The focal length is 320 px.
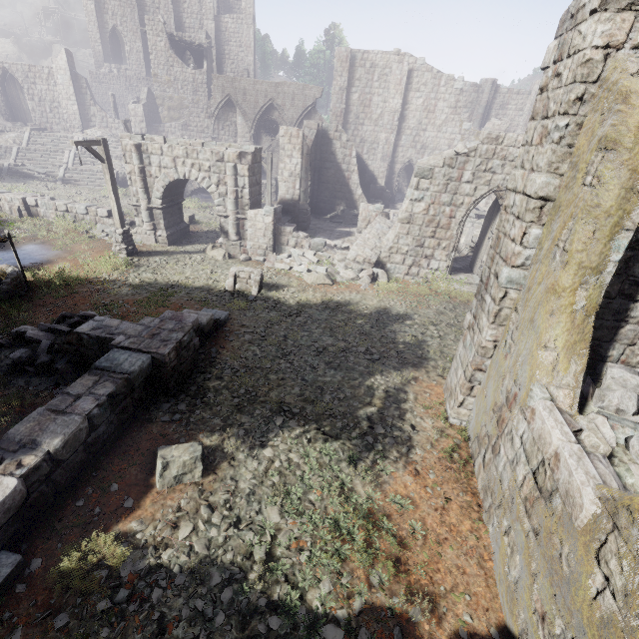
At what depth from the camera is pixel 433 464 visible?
607 centimetres

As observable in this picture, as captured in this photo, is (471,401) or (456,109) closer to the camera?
(471,401)

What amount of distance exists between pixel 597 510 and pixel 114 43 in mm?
62192

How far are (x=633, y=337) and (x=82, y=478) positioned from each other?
9.83 metres

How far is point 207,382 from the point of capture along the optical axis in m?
7.69

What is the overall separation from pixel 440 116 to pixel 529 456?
32271mm

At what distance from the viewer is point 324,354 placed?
9070mm

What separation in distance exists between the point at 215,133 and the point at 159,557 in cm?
3572

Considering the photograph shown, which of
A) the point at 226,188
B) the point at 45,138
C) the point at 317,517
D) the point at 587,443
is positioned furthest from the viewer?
the point at 45,138

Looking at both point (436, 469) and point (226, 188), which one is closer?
point (436, 469)

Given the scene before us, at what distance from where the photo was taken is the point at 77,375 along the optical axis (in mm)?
7285

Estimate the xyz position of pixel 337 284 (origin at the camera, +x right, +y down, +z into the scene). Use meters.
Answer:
(0.82, -1.57, 14.12)

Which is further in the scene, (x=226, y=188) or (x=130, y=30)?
(x=130, y=30)

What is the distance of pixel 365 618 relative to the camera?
3969 mm

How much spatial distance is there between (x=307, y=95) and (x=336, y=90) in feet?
9.28

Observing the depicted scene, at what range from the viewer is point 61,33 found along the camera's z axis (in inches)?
2247

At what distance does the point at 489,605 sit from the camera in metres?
4.18

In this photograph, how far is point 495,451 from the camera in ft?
17.4

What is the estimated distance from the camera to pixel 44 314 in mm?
9820

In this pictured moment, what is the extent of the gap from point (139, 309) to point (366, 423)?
27.4ft

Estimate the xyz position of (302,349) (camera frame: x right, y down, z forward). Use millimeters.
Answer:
(-503, 877, 9203)

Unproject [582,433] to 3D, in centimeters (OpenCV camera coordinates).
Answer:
(331, 144, 402)

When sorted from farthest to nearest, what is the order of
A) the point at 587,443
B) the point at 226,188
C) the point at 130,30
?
the point at 130,30
the point at 226,188
the point at 587,443
